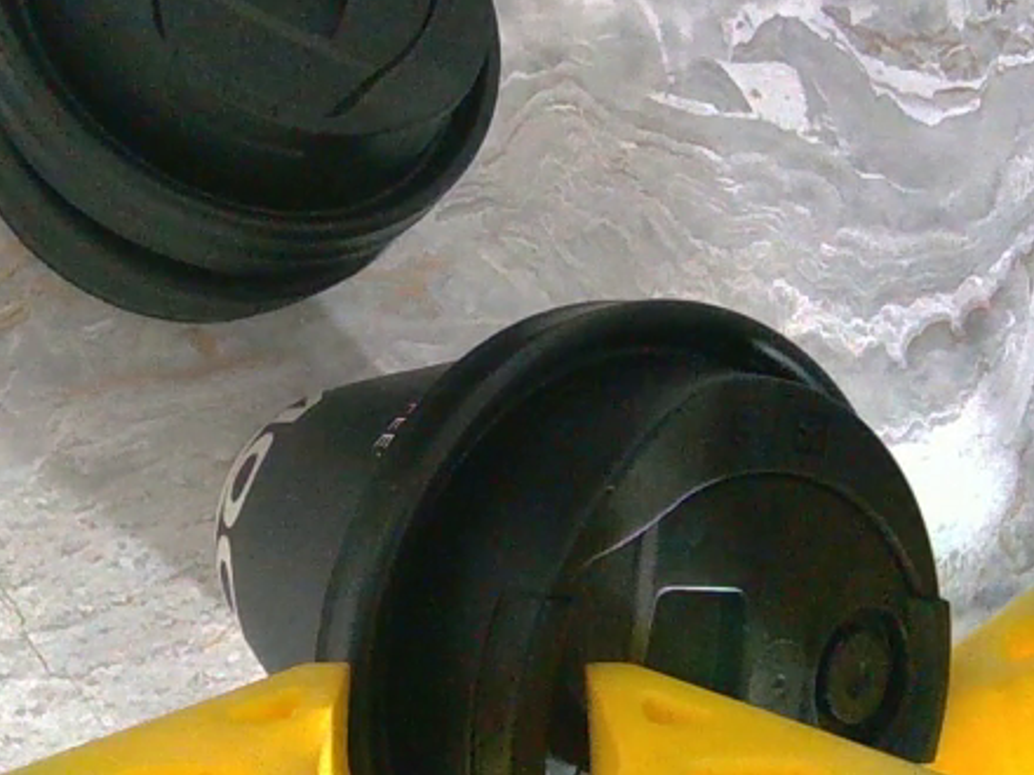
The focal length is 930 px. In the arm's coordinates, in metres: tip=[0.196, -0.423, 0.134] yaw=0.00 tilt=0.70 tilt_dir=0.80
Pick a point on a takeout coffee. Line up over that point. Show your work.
Takeout coffee: at (630, 583)
Spot straight below the gripper: (466, 719)
Error right in the image ~ 0.017 m
Error up in the image ~ 0.013 m
Image right, in the arm's axes = (cos(yaw), sin(yaw)) = (cos(0.00), sin(0.00)) = (1.000, 0.000)
Image up, in the arm's axes = (-sin(yaw), cos(yaw)) = (0.000, 1.000)
Move = error right * image right + error up * image up = 0.017 * (1.000, 0.000) + 0.013 * (0.000, 1.000) = (0.017, 0.013) m
Target = tip + move = (0.196, -0.423) + (0.017, 0.013) = (0.213, -0.410) m
Length of the move = sqrt(0.017**2 + 0.013**2) = 0.021 m
Lined up before moving (within 0.02 m)? 0.021 >= 0.02, so no
